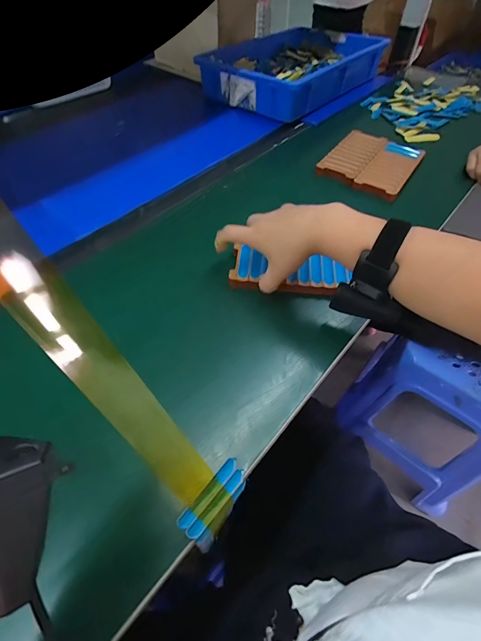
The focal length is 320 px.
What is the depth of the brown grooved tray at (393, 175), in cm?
56.9
